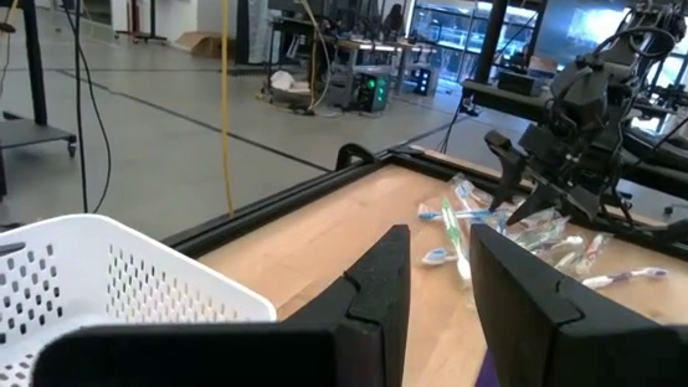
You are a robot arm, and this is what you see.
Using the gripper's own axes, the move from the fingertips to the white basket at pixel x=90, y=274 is 0.247 metres to the left, 0.125 metres down and 0.159 metres forward.
